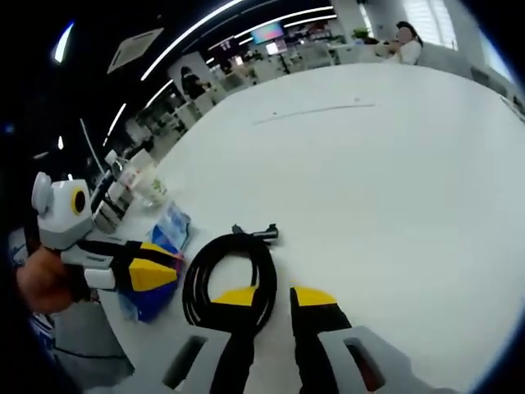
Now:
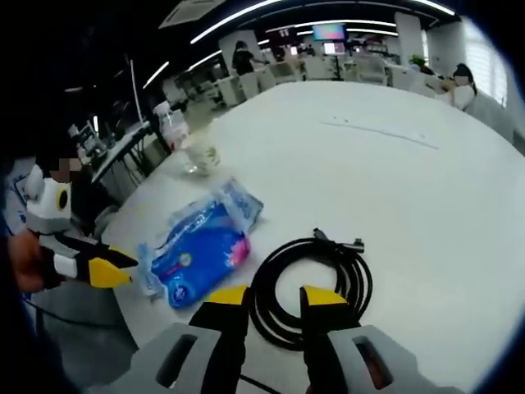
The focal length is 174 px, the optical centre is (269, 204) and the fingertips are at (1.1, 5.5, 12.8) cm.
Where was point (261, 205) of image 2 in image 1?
[188, 218]
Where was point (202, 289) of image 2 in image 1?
[157, 302]
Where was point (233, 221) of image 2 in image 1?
[168, 238]
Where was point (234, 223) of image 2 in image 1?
[169, 240]
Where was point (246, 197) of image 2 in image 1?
[179, 215]
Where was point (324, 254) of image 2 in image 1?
[243, 248]
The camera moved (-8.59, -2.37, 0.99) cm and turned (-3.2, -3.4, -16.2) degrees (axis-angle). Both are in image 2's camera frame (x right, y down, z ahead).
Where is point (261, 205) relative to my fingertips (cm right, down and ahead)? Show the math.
Match in image 1: (188, 218)
Lens distortion: too large to triangulate
Estimated depth ≈ 21.1 cm
Right of the camera = (x - centre x) × depth / focal length = (261 - 269) × 21.1 / 174 = -1.0 cm
Down from the camera = (y - centre y) × depth / focal length = (205 - 204) × 21.1 / 174 = 0.1 cm
From the fingertips = (right, down, depth) - fingertips = (-1.0, 0.1, 21.1) - (1.1, 5.5, 12.8) = (-2.1, -5.4, 8.3) cm
Between the fingers? no
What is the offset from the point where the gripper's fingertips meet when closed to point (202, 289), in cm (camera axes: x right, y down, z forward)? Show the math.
Match in image 1: (157, 302)
Lens distortion: too large to triangulate
Estimated depth ≈ 16.8 cm
Right of the camera ≈ -7.6 cm
Down from the camera ≈ 9.5 cm
From the fingertips = (right, down, depth) - fingertips = (-7.6, 9.5, 16.8) - (1.1, 5.5, 12.8) = (-8.7, 4.0, 4.0) cm
Between the fingers? no
